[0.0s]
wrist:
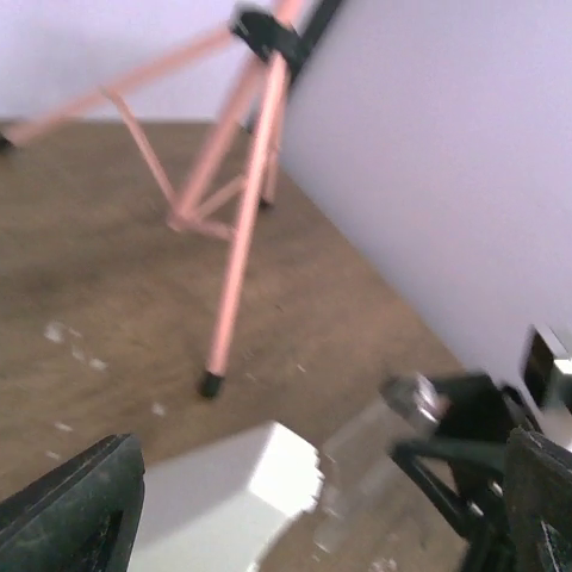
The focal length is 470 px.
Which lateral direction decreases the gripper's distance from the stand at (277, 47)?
left
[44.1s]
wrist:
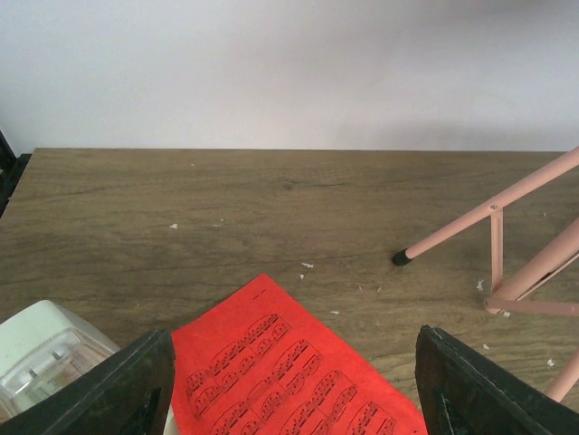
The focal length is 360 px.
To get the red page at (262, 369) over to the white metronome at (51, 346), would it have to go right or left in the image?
left
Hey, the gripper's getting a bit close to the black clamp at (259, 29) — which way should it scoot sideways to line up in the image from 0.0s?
left
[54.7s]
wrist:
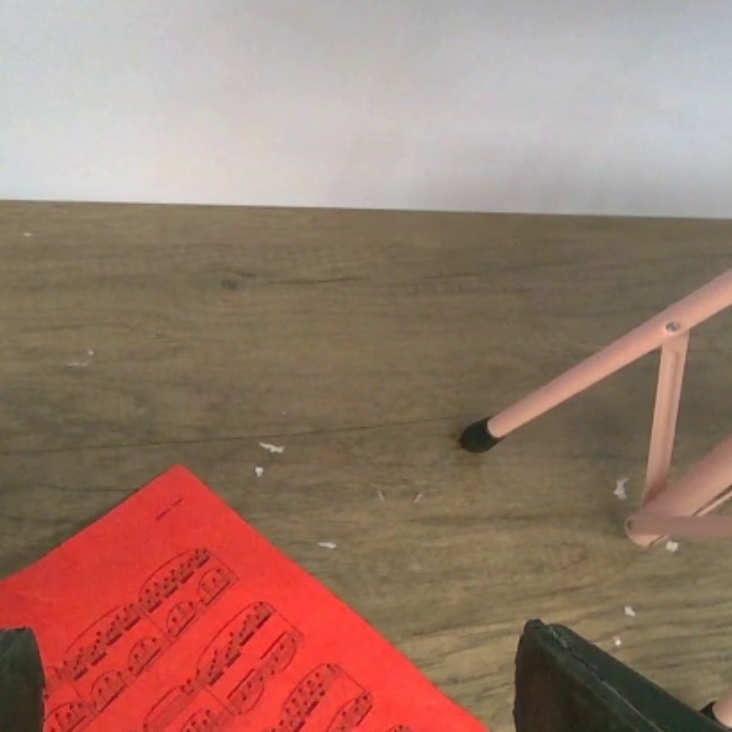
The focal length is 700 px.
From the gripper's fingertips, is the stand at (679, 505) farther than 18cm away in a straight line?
yes
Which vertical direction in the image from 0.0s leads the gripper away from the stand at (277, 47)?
down
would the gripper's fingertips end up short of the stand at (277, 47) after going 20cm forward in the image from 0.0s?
yes
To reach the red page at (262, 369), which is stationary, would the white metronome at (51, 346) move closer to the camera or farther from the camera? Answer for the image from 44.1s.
farther
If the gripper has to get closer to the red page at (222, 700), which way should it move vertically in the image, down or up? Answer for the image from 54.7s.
down
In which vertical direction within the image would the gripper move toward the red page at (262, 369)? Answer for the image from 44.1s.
down
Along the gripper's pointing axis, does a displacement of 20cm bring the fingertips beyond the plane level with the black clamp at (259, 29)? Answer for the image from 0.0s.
no
